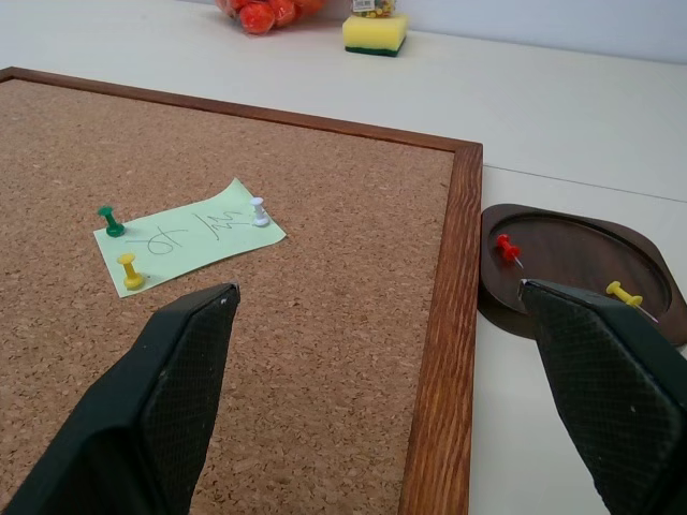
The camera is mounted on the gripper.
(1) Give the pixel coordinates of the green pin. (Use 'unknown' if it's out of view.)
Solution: 108,220
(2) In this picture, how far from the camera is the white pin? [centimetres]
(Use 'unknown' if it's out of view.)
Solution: 20.2
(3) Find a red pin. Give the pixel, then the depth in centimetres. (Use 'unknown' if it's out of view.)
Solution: 507,248, 19.9 centimetres
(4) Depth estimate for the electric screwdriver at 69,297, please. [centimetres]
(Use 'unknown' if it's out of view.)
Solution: unknown
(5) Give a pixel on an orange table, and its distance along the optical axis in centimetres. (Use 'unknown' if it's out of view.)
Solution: unknown
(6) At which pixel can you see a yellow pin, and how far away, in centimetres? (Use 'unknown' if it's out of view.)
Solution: 130,273, 16.9 centimetres
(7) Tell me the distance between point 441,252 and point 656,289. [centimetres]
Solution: 9.7
